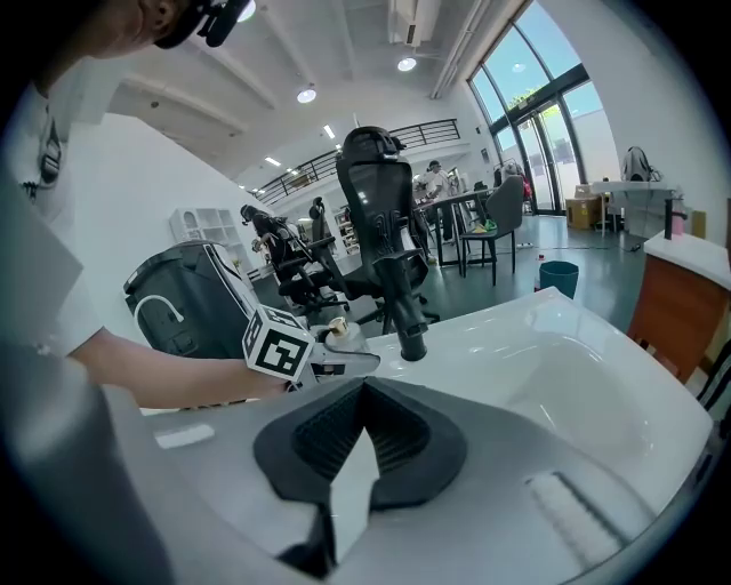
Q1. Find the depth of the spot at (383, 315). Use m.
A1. It's about 1.148 m away.

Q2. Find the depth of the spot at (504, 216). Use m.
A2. It's about 0.942 m away.

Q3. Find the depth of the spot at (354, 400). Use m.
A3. It's about 0.091 m away.

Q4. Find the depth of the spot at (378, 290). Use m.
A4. It's about 0.866 m away.

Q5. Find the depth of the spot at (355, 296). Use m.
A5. It's about 0.938 m away.

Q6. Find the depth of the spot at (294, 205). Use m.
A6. It's about 4.899 m away.

